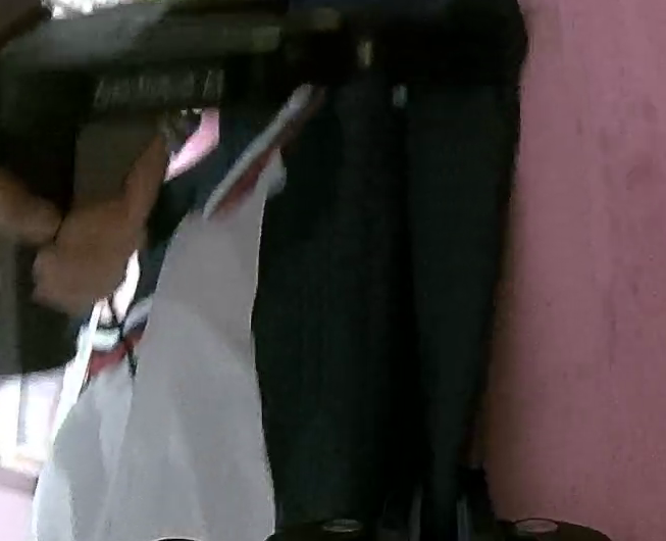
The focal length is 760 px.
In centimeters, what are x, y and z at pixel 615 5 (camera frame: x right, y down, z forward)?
(7.0, -6.9, 18.0)

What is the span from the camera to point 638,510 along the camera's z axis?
12.5 centimetres

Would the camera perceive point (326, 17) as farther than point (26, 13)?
No

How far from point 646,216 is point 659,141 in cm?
1.8

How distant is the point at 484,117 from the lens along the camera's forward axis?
0.669ft

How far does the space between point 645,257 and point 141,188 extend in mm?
155

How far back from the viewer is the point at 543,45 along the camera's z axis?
8.04 inches

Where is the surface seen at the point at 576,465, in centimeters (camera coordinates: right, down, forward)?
(4.7, 3.8, 14.2)

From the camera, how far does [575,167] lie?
17.3 centimetres

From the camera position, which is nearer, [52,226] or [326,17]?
[326,17]

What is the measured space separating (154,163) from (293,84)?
83 millimetres

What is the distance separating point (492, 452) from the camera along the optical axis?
0.167 metres

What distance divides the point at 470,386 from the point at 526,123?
0.249 ft

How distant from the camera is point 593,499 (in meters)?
0.136

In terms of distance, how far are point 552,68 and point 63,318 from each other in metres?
0.171

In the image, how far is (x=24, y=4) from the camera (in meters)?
0.225

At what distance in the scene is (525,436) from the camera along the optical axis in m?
0.159

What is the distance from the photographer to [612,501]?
0.429ft

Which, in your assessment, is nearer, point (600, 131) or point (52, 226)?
point (600, 131)

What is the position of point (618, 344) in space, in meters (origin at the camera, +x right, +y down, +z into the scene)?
(0.056, 0.014, 0.143)

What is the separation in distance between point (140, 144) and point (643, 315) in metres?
0.152
